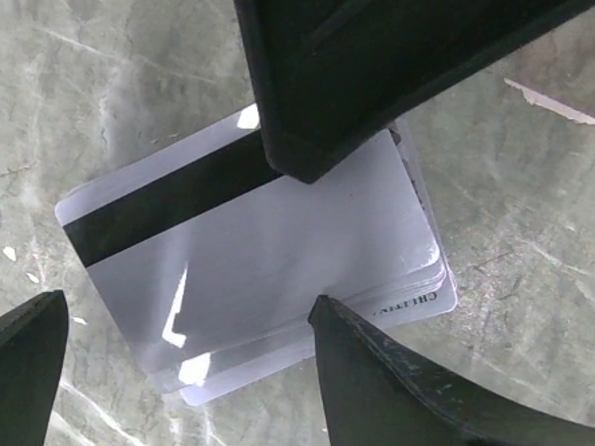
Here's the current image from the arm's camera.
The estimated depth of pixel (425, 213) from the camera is 5.9 inches.
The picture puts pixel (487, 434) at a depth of 2.7 inches.
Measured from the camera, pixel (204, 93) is 6.1 inches away.
